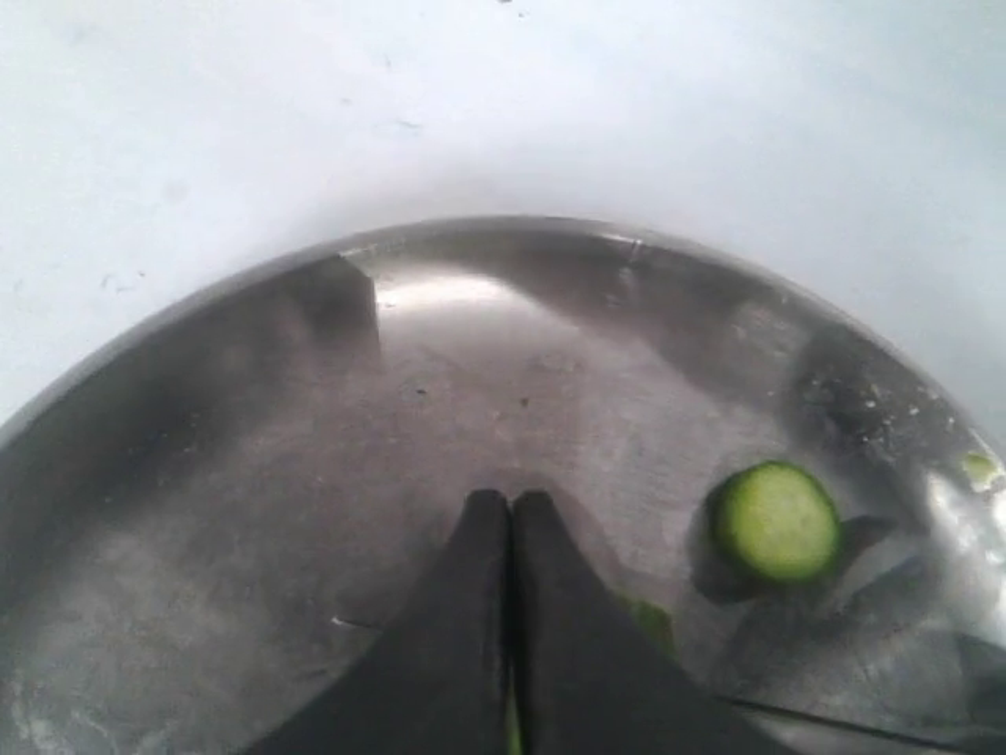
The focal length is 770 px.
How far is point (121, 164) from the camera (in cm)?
17.0
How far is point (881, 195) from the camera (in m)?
0.212
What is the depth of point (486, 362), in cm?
17.0
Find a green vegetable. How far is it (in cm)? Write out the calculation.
Pixel: (777, 526)
Edge pixels: (712, 521), (838, 521)
Size in pixels = 838 - 712 = 126 px
Real size ≈ 2.7 cm
Distance from the camera = focal length × real size / size in pixels = 770 × 2.7 / 126 = 16.5 cm
